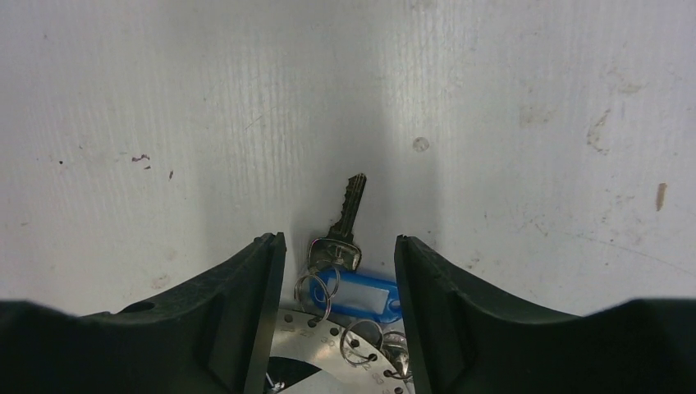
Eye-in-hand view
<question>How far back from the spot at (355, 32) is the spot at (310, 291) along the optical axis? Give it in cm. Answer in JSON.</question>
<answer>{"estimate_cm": 2.4}</answer>
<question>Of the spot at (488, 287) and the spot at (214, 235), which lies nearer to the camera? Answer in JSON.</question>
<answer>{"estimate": "spot at (488, 287)"}</answer>
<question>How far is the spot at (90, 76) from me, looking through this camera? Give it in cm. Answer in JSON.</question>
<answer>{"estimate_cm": 16.1}</answer>
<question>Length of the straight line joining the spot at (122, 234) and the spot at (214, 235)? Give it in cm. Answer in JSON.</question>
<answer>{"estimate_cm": 4.7}</answer>
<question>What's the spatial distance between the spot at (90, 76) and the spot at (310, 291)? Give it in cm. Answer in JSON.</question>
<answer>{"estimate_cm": 14.2}</answer>
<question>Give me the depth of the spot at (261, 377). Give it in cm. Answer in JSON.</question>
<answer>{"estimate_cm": 11.2}</answer>
